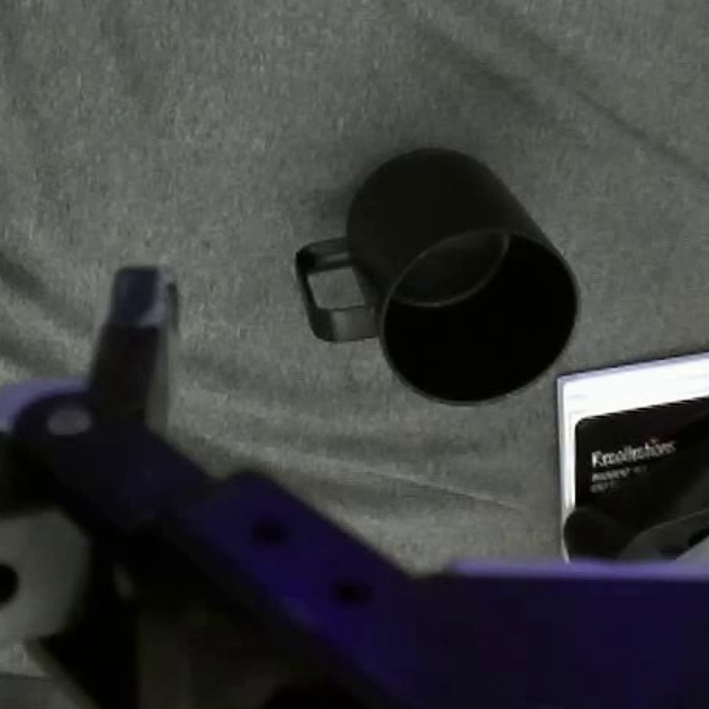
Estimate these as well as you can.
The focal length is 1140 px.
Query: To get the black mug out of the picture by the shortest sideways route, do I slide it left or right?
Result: right
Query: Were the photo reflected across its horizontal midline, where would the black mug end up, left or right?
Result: right
